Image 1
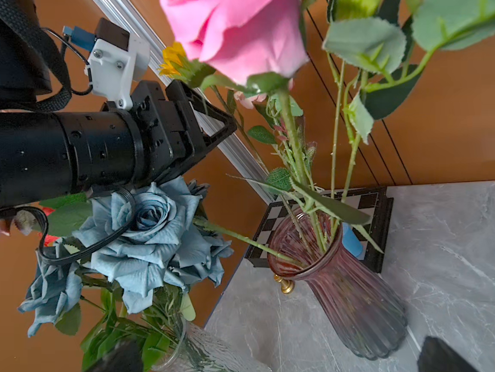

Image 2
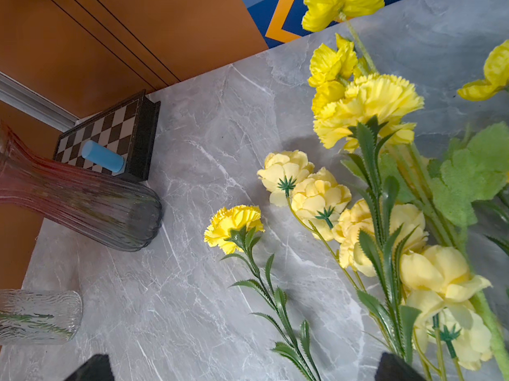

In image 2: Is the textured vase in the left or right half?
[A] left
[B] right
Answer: A
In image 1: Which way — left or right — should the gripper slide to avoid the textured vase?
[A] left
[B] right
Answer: A
